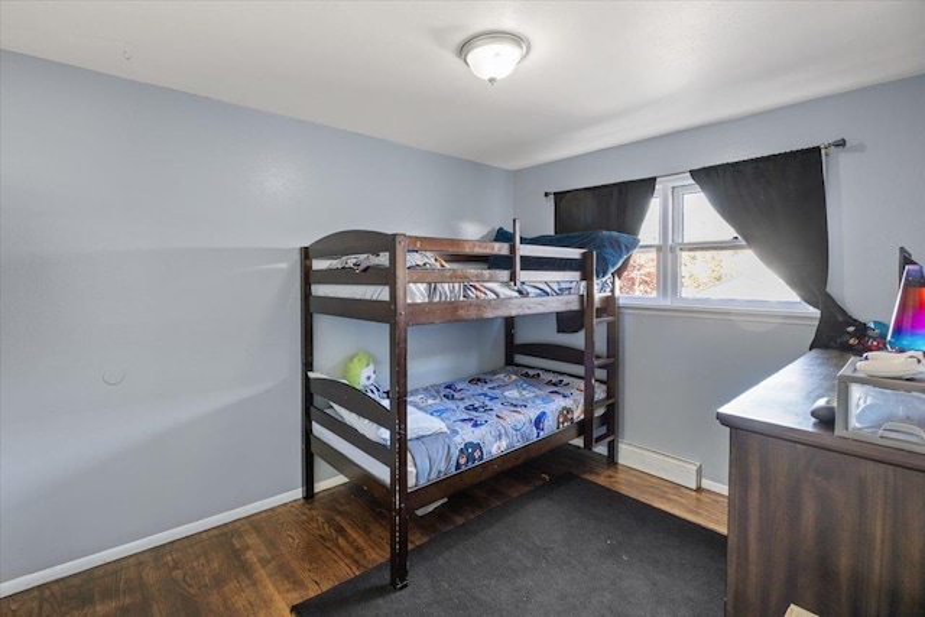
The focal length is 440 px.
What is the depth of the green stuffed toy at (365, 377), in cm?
285.0
